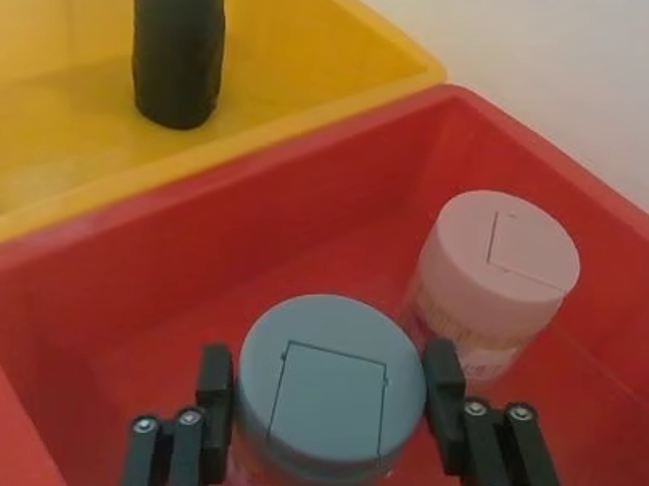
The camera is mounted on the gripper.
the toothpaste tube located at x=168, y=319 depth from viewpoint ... Toothpaste tube not found.
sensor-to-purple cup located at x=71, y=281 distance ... Not in the image.
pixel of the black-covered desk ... No black-covered desk visible.
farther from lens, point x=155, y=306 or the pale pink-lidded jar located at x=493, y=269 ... Point x=155, y=306.
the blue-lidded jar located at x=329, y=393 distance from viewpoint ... 6.5 inches.
